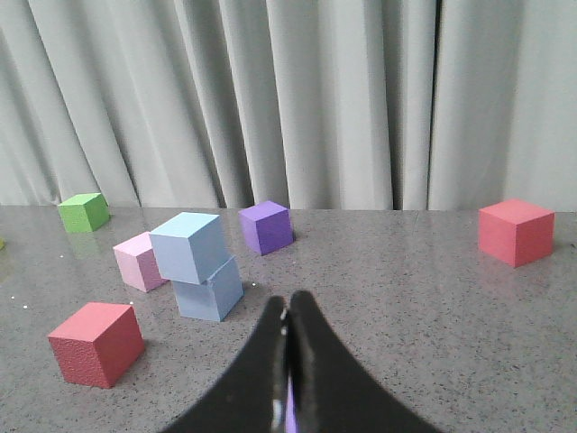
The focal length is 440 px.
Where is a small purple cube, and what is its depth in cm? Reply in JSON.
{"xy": [266, 225], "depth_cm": 67.6}
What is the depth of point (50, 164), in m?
1.069
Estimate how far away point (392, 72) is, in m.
0.705
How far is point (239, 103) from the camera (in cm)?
80.5
